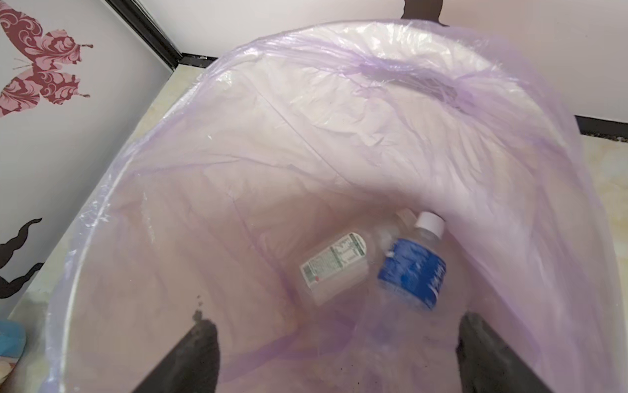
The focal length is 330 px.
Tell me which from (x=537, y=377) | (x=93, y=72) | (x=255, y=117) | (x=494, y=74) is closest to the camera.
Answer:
(x=537, y=377)

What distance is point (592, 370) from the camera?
118 millimetres

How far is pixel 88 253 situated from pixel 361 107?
192 millimetres

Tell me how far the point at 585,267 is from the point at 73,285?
24.8cm

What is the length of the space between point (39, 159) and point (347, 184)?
0.62 meters

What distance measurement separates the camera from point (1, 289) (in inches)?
26.37

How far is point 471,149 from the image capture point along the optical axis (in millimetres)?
208

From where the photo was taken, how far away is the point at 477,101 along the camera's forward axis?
18.0 centimetres

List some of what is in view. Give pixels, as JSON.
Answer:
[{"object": "clear white-labelled bottle", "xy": [332, 267]}, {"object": "blue-labelled bottle", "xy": [412, 272]}]

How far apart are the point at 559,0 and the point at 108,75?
0.78 meters

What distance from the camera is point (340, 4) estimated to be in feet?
1.49

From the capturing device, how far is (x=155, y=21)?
691 mm

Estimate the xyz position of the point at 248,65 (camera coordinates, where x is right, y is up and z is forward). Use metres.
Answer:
(-0.046, 0.087, 0.231)

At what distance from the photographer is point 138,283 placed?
0.23 meters

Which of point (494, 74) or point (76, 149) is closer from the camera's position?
point (494, 74)

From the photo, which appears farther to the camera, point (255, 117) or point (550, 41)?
point (550, 41)

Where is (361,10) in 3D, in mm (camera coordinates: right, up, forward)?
(69, 250, 446)

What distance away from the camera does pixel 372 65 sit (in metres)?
0.21
